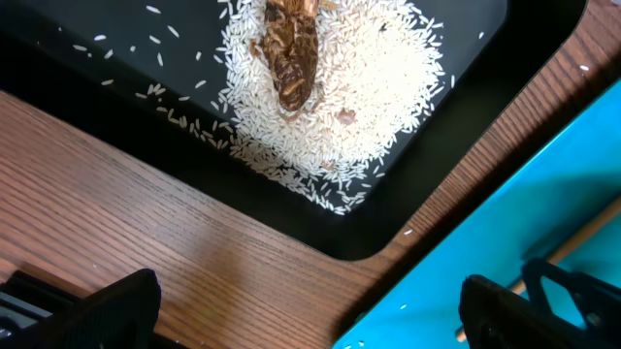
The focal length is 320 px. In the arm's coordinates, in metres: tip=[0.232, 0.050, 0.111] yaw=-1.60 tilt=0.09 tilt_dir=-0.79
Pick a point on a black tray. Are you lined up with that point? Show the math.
Black tray: at (54, 80)
Where the gripper would land: (299, 159)
Offset right in the picture ≈ -0.129 m
Offset up in the picture ≈ 0.049 m
Picture right, in the arm's axes = (cos(yaw), sin(yaw)) = (cos(-1.60), sin(-1.60)) = (-0.029, -1.000)
Picture up, in the arm's axes = (-sin(yaw), cos(yaw)) = (1.000, -0.029)
Move = offset right · picture right + offset up · picture up = -0.129 · (-0.029, -1.000) + 0.049 · (1.000, -0.029) = (0.053, 0.128) m
Goal = tip + move = (0.232, 0.050) + (0.053, 0.128) = (0.285, 0.178) m
Distance to move = √(0.053² + 0.128²) = 0.139 m
Lined up (within 0.02 m)? 0.139 ≥ 0.02, so no
